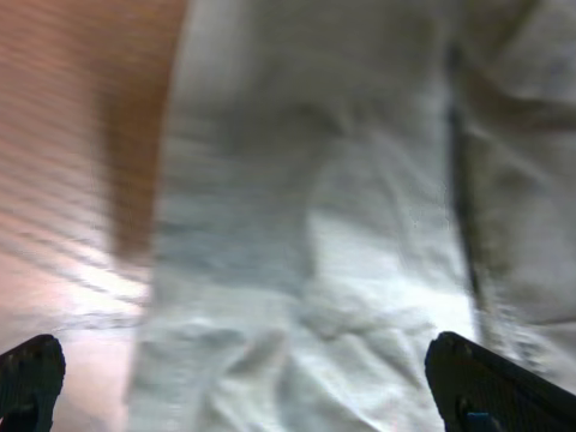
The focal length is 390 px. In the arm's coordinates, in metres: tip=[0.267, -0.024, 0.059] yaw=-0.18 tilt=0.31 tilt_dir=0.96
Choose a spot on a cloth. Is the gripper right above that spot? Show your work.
Cloth: at (391, 205)
Spot straight below the gripper: (221, 267)
Offset right in the image ≈ 0.074 m
Offset up in the image ≈ 0.026 m
Image right, in the arm's axes = (cos(yaw), sin(yaw)) = (cos(-0.18), sin(-0.18)) = (0.984, -0.179)
Image up, in the arm's axes = (-sin(yaw), cos(yaw)) = (0.179, 0.984)
Move = offset right × image right + offset up × image up = 0.074 × (0.984, -0.179) + 0.026 × (0.179, 0.984) = (0.077, 0.012) m
New position = tip + move = (0.267, -0.024) + (0.077, 0.012) = (0.344, -0.012) m
Distance to move = √(0.077² + 0.012²) = 0.078 m
Lined up (within 0.02 m)? 0.078 ≥ 0.02, so no
